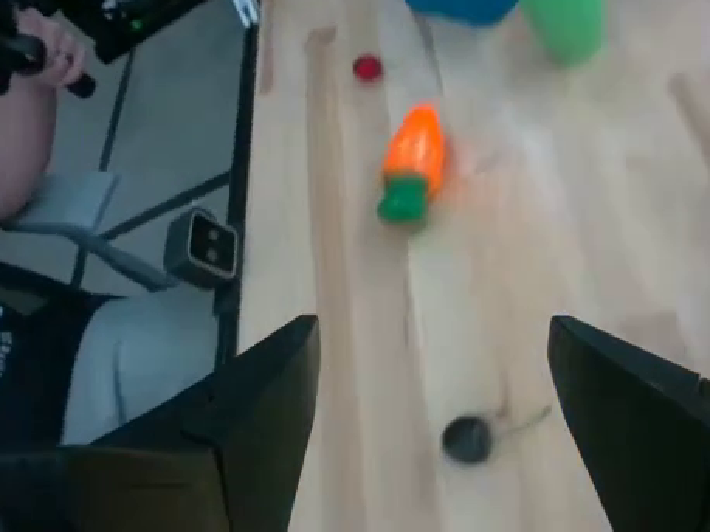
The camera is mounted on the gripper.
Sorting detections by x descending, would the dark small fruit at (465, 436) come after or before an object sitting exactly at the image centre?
Before.

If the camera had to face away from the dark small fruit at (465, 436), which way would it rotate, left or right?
Left.

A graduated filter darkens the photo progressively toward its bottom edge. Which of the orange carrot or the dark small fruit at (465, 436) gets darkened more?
The dark small fruit.

